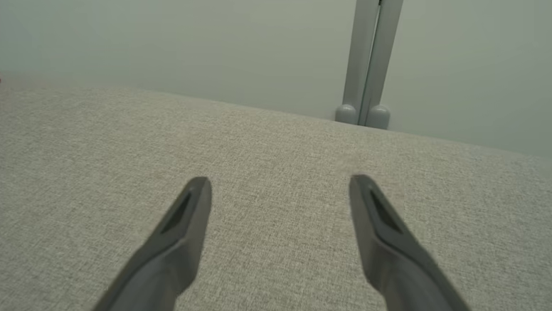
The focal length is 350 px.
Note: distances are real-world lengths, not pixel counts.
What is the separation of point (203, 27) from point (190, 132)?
39.5cm

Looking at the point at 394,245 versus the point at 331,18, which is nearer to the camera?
the point at 394,245

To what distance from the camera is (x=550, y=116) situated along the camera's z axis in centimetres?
57.7

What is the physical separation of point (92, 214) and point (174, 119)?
139mm

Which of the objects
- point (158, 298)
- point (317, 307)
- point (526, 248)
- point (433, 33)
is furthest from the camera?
point (433, 33)

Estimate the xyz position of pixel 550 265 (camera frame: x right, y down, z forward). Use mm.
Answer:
(161, 64, 206)

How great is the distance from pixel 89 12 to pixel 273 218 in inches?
26.59

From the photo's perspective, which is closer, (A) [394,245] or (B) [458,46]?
(A) [394,245]

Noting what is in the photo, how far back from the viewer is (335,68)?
2.063 feet

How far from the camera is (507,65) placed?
552 millimetres

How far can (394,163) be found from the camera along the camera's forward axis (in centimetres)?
28.6

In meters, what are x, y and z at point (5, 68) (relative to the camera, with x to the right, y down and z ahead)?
(-0.667, -0.214, 0.835)

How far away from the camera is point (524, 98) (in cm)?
57.3

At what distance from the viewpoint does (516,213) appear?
0.243m

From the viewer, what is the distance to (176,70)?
27.86 inches

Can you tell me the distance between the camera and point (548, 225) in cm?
23.4

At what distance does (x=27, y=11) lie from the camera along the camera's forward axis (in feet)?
2.372

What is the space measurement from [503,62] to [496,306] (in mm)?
496

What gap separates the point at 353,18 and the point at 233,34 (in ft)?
0.699

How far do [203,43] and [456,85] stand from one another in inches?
17.91

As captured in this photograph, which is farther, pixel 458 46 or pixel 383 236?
pixel 458 46

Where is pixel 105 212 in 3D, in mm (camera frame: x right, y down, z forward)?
(-111, 37, 227)

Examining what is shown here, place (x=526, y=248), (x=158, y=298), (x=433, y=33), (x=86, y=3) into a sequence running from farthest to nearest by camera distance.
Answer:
(x=86, y=3) > (x=433, y=33) > (x=526, y=248) > (x=158, y=298)
